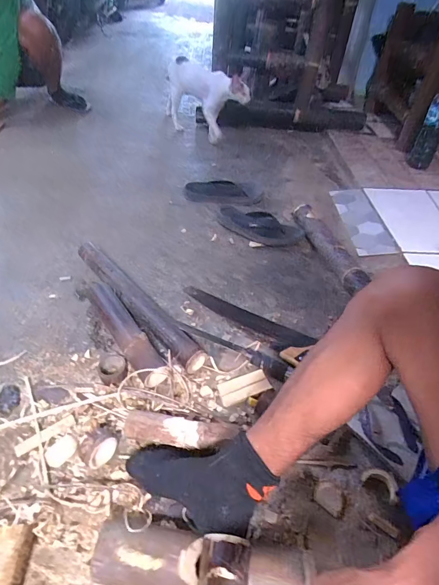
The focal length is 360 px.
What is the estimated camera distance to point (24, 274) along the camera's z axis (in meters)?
0.971

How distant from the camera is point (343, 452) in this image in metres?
0.646

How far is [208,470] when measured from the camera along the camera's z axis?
51.8cm

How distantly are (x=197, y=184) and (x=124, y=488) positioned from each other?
3.127 ft

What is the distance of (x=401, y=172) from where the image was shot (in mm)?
1331

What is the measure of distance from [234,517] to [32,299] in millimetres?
699

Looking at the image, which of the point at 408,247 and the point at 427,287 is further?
the point at 408,247

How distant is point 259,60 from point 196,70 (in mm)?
244

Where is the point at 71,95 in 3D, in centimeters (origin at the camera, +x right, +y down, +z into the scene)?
(-71.1, -95.1, 172.2)

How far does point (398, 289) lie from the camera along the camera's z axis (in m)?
0.461

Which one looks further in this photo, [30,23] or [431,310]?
[30,23]

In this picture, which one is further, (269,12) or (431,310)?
(269,12)

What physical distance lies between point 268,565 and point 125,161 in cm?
130.0

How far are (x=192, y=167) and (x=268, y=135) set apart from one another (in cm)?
39.9

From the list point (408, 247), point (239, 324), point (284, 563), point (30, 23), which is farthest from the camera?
point (30, 23)

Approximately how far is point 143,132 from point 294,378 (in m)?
1.447

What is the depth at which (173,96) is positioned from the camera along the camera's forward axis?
5.520 feet

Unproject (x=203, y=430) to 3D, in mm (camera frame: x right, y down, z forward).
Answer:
(-28, 243, 628)

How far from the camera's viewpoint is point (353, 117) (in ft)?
5.126

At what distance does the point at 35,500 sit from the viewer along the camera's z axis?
581mm

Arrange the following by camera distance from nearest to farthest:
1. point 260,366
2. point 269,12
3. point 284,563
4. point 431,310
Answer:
point 431,310 < point 284,563 < point 260,366 < point 269,12

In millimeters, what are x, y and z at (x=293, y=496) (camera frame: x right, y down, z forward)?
(125, 345, 603)

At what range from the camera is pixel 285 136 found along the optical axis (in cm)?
163.1
